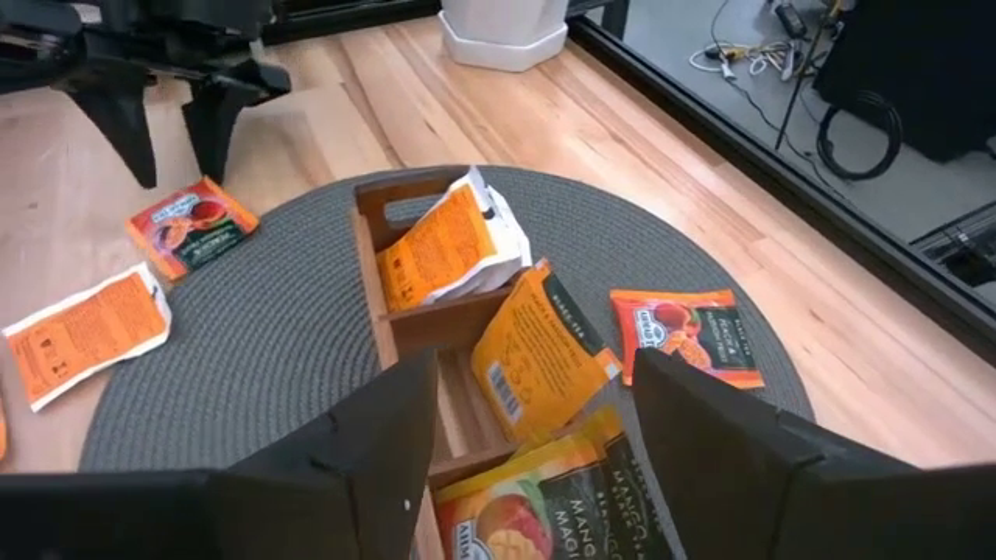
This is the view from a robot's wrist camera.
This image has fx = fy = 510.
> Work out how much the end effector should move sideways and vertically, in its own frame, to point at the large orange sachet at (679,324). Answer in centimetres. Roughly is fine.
10 cm right and 7 cm down.
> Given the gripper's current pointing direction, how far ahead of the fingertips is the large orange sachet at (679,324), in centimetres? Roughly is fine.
Around 17 cm.
